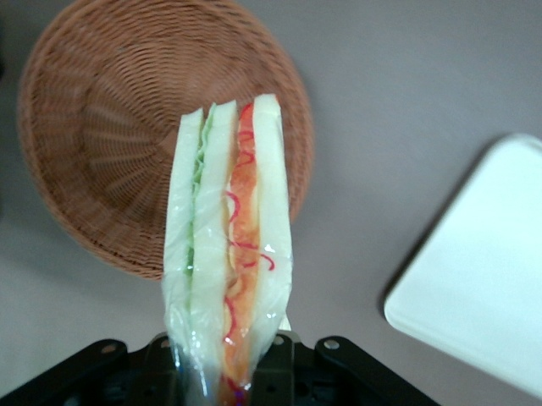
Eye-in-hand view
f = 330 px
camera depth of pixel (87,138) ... 36.6 cm.
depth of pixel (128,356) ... 11.1 cm.
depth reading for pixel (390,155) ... 36.6 cm.
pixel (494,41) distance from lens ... 32.6 cm.
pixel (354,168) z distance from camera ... 37.3 cm.
